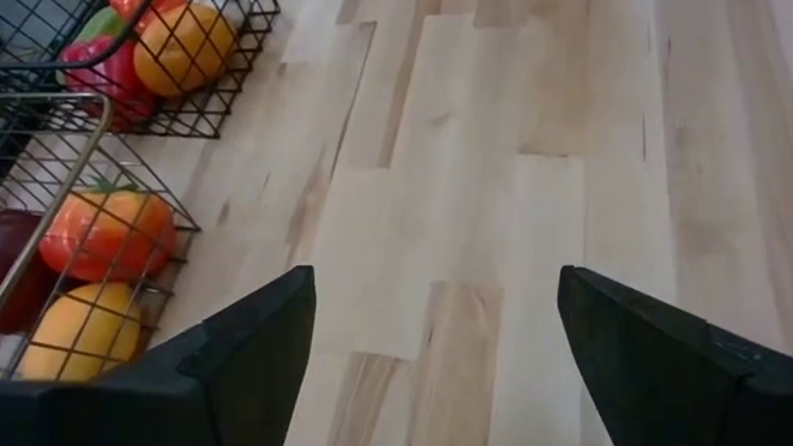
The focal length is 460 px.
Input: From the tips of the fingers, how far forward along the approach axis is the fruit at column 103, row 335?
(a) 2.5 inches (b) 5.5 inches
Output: (b) 5.5 inches
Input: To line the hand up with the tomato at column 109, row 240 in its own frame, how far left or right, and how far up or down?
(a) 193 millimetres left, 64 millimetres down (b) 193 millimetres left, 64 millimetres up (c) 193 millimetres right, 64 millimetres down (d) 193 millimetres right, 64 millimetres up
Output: (a) 193 millimetres left, 64 millimetres down
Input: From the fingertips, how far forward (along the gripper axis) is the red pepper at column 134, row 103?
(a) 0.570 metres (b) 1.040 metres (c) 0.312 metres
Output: (c) 0.312 metres
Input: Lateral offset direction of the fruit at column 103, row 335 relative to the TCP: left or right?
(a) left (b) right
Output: (a) left
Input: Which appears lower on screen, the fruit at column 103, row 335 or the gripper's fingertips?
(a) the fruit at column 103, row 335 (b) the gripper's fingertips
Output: (a) the fruit at column 103, row 335
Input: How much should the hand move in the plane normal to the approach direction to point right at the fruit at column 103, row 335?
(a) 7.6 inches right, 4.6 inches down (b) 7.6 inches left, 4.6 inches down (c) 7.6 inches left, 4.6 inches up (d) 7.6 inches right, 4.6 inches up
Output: (b) 7.6 inches left, 4.6 inches down
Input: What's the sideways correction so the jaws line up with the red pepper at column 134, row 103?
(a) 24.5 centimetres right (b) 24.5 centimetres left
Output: (b) 24.5 centimetres left
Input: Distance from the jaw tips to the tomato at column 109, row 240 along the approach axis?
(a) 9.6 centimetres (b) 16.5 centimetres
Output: (b) 16.5 centimetres
